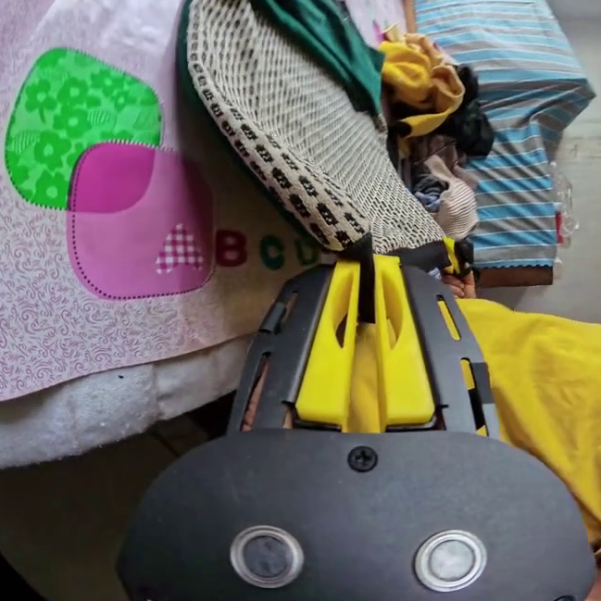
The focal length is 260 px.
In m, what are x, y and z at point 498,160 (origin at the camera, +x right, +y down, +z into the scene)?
(1.040, -0.732, 0.984)

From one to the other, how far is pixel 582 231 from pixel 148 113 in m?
2.439

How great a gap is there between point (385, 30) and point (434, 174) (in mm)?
692

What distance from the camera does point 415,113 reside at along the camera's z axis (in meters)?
0.677

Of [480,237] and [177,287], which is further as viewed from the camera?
[480,237]

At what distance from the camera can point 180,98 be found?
20.4 cm

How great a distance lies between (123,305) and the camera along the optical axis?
197 mm

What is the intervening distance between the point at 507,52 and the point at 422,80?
97.7cm

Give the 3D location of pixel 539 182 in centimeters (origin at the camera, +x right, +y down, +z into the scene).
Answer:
(121.9, -58.1, 87.2)

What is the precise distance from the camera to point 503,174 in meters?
0.988

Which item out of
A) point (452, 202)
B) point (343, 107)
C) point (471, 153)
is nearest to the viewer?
point (343, 107)

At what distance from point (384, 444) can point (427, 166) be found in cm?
109.9

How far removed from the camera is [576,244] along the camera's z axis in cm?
118.3

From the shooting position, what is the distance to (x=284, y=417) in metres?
0.068

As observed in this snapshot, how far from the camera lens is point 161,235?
0.216m

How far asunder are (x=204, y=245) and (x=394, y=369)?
0.766 ft

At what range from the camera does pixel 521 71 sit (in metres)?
0.675

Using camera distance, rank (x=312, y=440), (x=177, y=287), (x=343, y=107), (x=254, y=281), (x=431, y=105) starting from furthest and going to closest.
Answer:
(x=431, y=105)
(x=343, y=107)
(x=254, y=281)
(x=177, y=287)
(x=312, y=440)

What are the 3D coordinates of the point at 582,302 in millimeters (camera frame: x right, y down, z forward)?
(2106, 113, 1213)

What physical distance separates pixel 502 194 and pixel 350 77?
1138 mm

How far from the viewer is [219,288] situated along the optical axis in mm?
273

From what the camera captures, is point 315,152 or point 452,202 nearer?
point 315,152

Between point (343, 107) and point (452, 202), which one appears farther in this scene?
point (452, 202)
